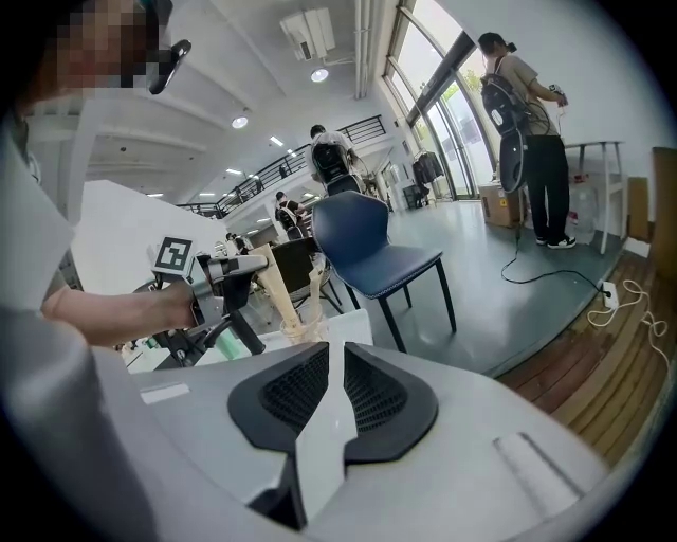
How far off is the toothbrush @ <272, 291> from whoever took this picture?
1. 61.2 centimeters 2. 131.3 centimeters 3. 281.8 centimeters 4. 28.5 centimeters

4.

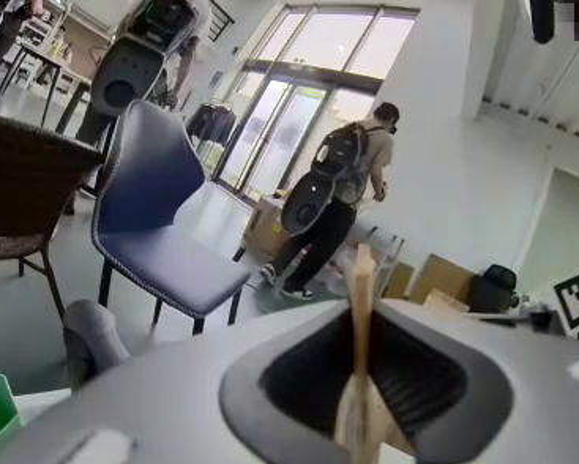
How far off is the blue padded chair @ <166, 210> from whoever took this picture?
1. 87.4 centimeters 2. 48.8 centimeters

1.

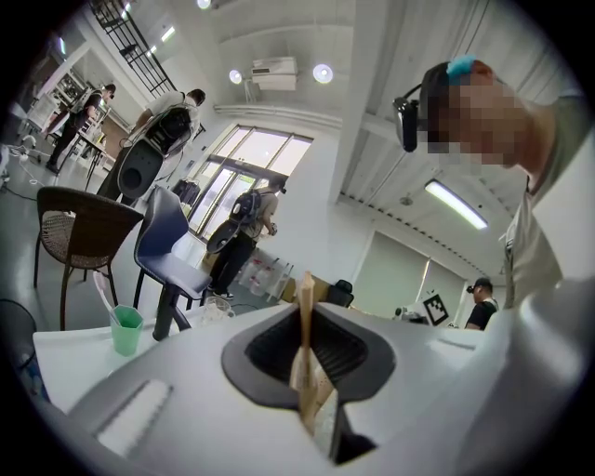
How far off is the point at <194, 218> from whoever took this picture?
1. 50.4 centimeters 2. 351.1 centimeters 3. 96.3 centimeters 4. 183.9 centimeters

2.

